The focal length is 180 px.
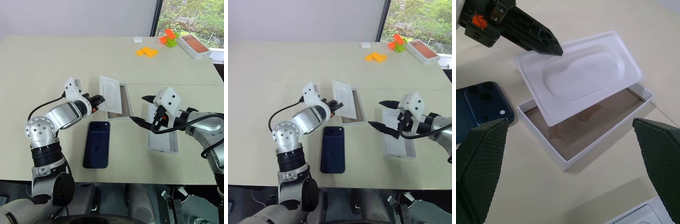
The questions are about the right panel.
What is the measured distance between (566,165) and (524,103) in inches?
3.50

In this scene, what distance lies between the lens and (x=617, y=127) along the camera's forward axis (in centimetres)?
23.0

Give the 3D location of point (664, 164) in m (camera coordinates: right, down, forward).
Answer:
(0.039, 0.021, 0.078)

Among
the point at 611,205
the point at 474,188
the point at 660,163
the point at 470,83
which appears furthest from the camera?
the point at 470,83

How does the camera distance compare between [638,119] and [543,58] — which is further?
[543,58]

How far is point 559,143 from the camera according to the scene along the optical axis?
0.210 meters

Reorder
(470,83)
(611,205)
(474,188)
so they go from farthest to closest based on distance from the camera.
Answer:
(470,83) > (611,205) > (474,188)

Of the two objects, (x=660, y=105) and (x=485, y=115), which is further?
(x=660, y=105)

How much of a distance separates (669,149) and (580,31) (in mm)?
376

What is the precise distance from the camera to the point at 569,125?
226mm

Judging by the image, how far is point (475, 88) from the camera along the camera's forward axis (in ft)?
0.755

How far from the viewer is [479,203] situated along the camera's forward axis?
64 millimetres

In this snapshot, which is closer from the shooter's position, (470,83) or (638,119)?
(638,119)

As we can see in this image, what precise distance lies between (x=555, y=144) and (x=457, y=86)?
16.4cm

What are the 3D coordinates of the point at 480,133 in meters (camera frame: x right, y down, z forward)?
(-0.035, 0.009, 0.071)

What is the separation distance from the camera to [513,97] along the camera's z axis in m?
0.247

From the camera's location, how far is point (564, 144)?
210 mm

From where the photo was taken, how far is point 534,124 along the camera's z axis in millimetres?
220

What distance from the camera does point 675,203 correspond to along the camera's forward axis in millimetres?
72

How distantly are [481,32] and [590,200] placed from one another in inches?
7.40

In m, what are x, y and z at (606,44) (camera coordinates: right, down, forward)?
(0.053, -0.093, 0.257)

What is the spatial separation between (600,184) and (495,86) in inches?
6.90

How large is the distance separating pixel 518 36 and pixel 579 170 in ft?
0.496
